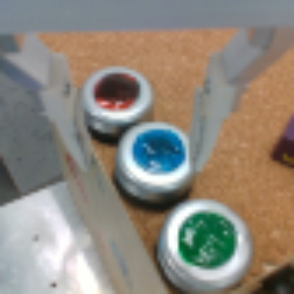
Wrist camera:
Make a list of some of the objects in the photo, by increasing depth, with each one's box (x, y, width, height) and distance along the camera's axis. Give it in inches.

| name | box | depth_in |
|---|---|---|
| silver jar with green lid | [158, 200, 94, 94] | 10.0 |
| silver jar with blue lid | [116, 122, 76, 81] | 11.3 |
| silver jar with blue lid | [80, 66, 74, 70] | 12.7 |

